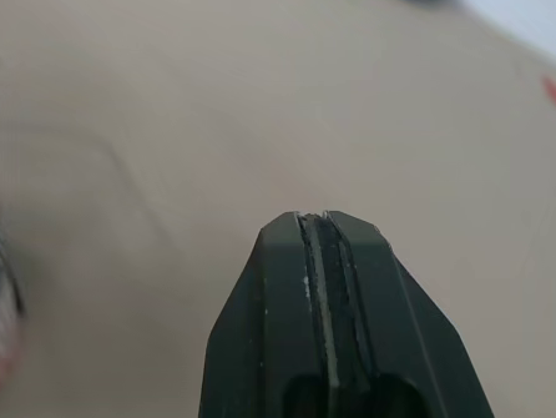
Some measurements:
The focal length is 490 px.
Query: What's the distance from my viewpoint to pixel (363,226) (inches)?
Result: 3.2 in
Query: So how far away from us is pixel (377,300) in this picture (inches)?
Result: 2.6 in
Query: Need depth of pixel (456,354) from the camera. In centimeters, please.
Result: 6.4 cm
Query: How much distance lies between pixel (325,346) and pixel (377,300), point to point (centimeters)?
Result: 1.0 cm
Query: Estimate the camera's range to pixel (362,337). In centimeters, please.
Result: 6.2 cm
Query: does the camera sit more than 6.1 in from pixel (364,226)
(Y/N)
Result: N
